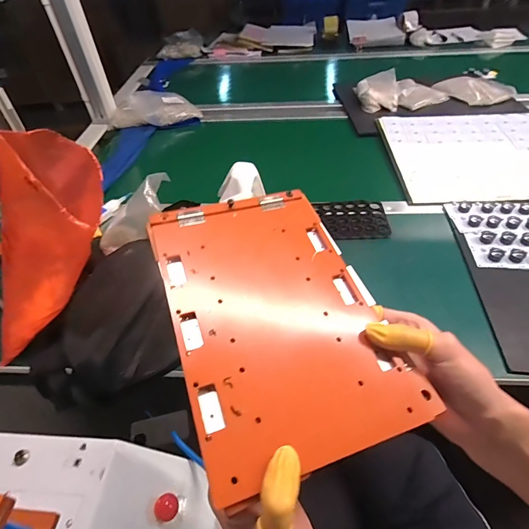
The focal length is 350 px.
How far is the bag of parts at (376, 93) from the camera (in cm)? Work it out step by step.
Opposite edges: (354, 91), (399, 91)
Actual size ≈ 13.4 cm
Size in pixels = 399 - 354 = 45 px
Distance from the camera = focal length · actual size / size in pixels = 350 · 13.4 / 45 = 104.2 cm
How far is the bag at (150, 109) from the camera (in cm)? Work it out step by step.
Opposite edges: (110, 117), (202, 114)
Actual size ≈ 27.7 cm
Size in pixels = √((202 - 110)² + (117 - 114)²) = 92 px
Distance from the camera = focal length · actual size / size in pixels = 350 · 27.7 / 92 = 105.4 cm
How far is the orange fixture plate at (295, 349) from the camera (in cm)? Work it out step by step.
Opposite edges: (205, 205), (318, 470)
Actual size ≈ 24.2 cm
Size in pixels = √((318 - 205)² + (470 - 205)²) = 288 px
Distance from the camera = focal length · actual size / size in pixels = 350 · 24.2 / 288 = 29.4 cm
